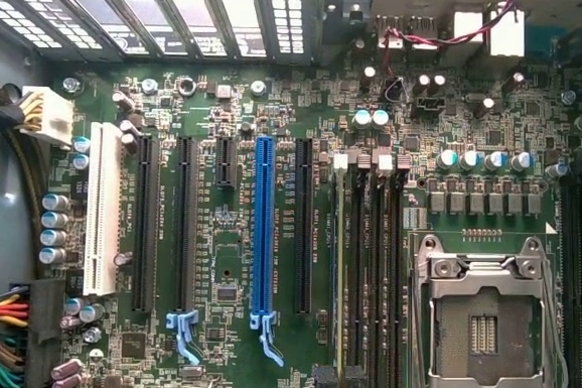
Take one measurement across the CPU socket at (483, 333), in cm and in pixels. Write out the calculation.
True size ≈ 7.2 cm
Edge pixels: (421, 333), (555, 333)
Size in pixels = 555 - 421 = 134 px
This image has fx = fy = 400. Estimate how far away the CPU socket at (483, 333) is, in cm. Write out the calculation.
Distance from the camera = focal length * true size / size in pixels = 400 * 7.2 / 134 = 21.5 cm
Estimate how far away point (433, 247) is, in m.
0.21
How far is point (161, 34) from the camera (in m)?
0.19
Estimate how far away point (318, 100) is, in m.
0.21
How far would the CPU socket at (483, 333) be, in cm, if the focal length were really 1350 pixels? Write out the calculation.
Distance from the camera = focal length * true size / size in pixels = 1350 * 7.2 / 134 = 72.5 cm
